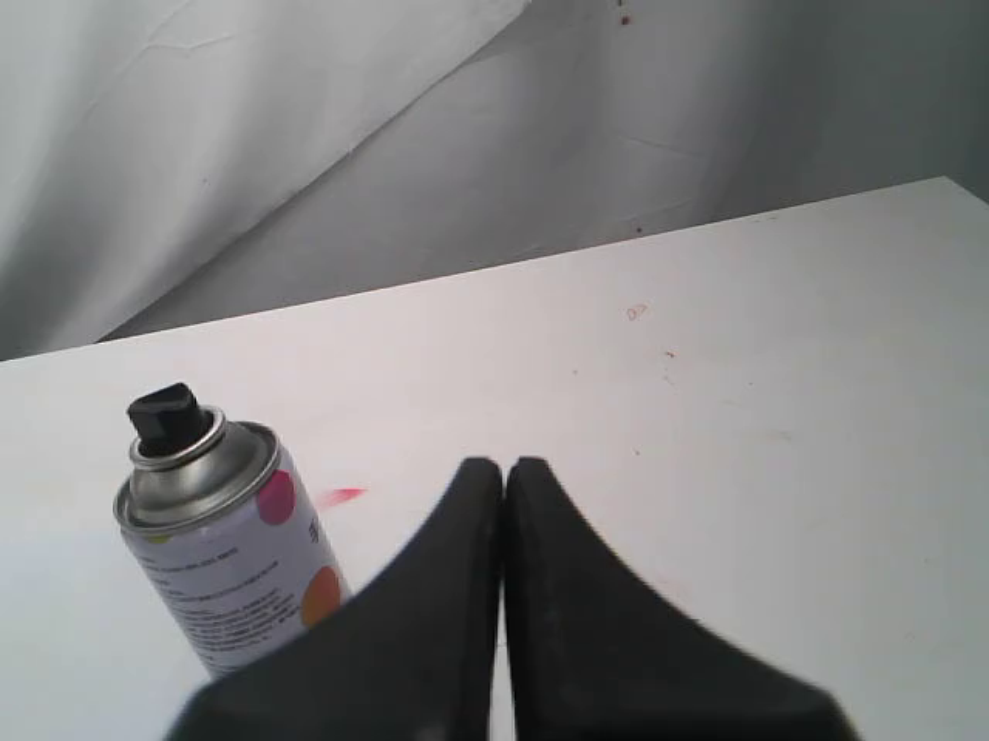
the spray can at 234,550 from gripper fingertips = 0.164m
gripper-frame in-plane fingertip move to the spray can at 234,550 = left: 0.086m; down: 0.080m
